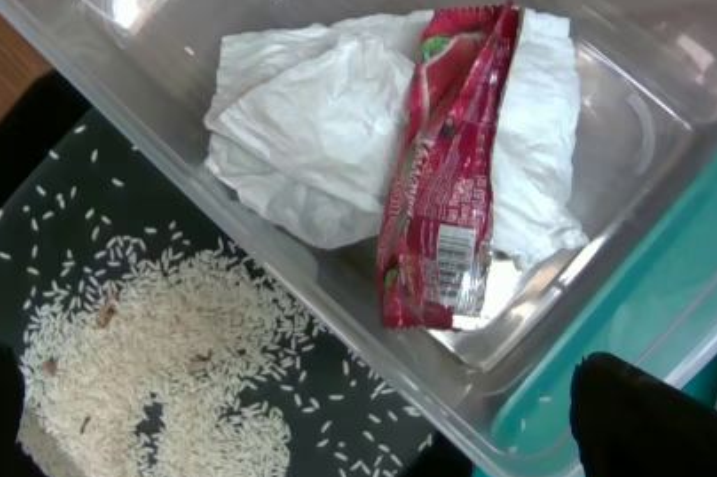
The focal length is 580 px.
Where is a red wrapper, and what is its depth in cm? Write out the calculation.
Location: (433, 249)
Edge pixels: (425, 326), (464, 9)
Size in the image = sqrt((464 - 425)^2 + (326 - 9)^2) = 319 px
Actual size ≈ 12.7 cm
Distance from the camera = focal length * actual size / size in the image = 580 * 12.7 / 319 = 23.1 cm
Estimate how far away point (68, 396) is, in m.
0.301
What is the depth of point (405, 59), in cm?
24.6
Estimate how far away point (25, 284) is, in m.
0.310
